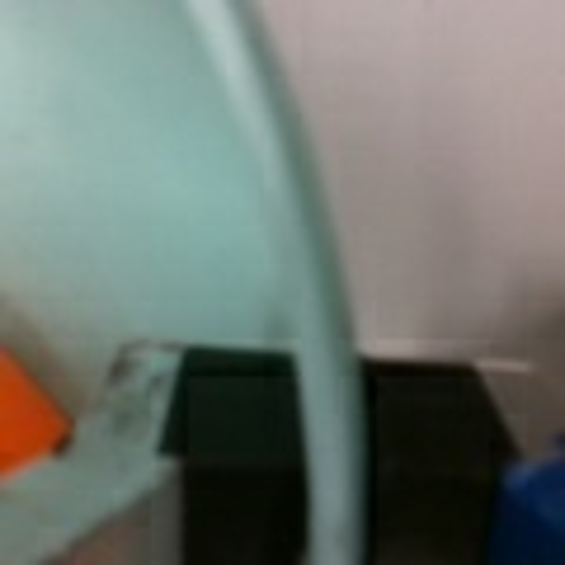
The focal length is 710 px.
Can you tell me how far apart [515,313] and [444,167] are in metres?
0.073

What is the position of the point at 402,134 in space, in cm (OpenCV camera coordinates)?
(4.2, -7.4, 30.9)

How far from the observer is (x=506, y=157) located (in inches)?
12.18

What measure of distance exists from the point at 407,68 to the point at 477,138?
0.140ft

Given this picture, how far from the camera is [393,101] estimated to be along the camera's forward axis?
1.005 ft

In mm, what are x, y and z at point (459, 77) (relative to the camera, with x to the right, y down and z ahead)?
(65, -96, 304)

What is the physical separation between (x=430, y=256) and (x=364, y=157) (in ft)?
0.173

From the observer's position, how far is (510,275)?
318mm

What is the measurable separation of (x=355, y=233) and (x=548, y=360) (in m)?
0.105

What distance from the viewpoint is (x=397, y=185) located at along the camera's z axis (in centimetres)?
31.3

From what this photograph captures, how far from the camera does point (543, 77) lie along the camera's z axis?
0.994 ft

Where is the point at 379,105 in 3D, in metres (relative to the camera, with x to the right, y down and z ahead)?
(0.032, -0.085, 0.307)

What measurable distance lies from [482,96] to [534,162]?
36 mm

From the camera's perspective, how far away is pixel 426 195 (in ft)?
1.027

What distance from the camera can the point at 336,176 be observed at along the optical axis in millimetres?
313

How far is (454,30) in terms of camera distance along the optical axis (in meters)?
0.301

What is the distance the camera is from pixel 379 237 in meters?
0.317

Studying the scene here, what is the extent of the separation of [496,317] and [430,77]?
109mm
